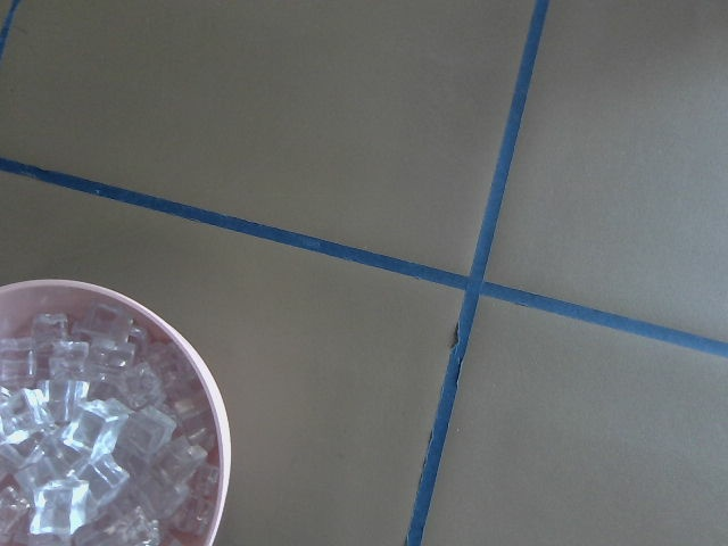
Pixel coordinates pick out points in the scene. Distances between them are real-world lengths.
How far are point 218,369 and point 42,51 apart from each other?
0.29 metres

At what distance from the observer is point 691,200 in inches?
15.22

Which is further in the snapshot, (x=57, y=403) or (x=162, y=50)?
(x=162, y=50)

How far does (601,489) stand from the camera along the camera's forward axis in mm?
361

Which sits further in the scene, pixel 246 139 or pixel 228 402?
pixel 246 139

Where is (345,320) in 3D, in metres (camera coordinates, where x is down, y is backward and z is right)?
(0.035, -0.380, -0.015)

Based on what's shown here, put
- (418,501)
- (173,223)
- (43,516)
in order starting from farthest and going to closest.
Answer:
(173,223) → (418,501) → (43,516)

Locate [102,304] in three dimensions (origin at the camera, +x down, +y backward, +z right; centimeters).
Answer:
(1.9, -31.1, -15.5)

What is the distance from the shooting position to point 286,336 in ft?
1.25

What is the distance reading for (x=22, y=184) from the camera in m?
0.40

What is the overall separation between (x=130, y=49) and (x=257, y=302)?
0.739 feet

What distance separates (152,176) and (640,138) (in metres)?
0.37

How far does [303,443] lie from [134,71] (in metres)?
0.31

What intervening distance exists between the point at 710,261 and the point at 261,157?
1.112 feet

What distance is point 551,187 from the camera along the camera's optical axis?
0.39 meters

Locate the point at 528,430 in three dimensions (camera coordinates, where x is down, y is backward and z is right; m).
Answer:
(0.111, -0.367, 0.114)

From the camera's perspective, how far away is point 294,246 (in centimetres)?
38.8

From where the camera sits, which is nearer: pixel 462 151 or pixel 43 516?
pixel 43 516

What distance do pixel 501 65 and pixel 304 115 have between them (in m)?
0.16

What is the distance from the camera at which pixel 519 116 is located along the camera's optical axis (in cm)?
39.8

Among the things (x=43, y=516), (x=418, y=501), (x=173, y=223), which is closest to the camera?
(x=43, y=516)

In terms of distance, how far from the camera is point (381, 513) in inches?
14.25

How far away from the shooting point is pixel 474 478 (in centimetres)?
36.4
